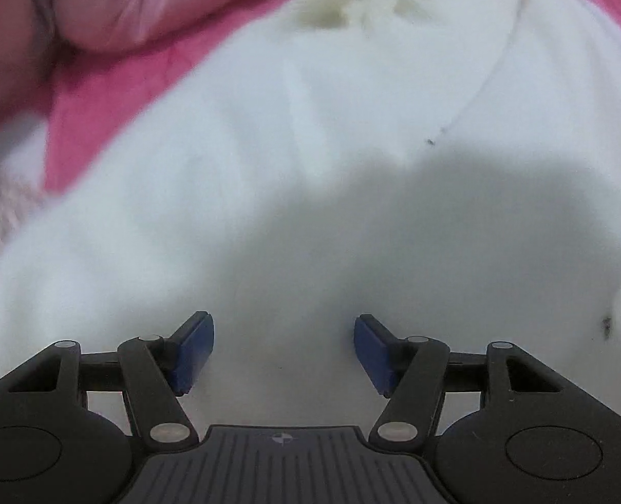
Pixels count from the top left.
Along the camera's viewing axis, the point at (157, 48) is 28 cm out.
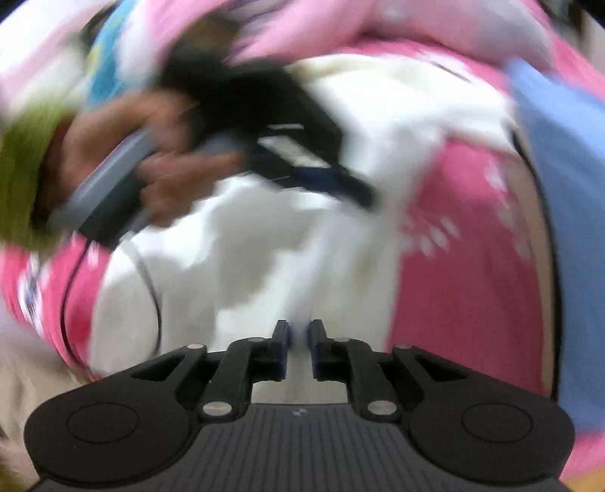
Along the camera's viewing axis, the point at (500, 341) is 17 cm out.
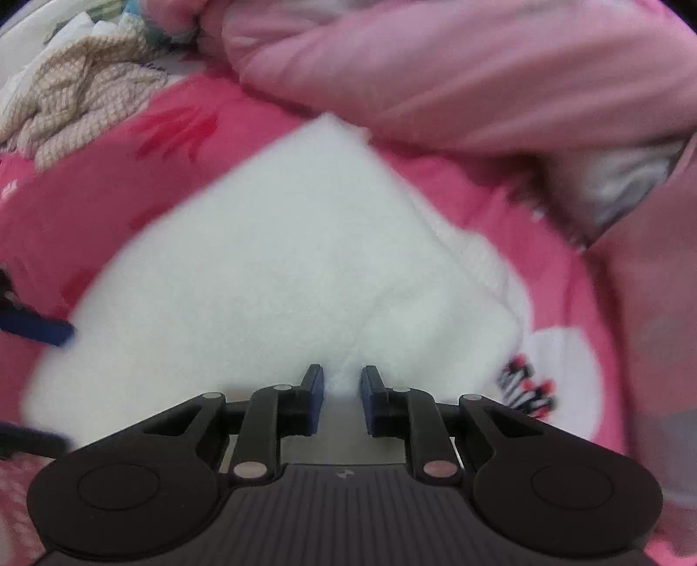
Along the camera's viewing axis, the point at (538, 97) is 16 cm out.
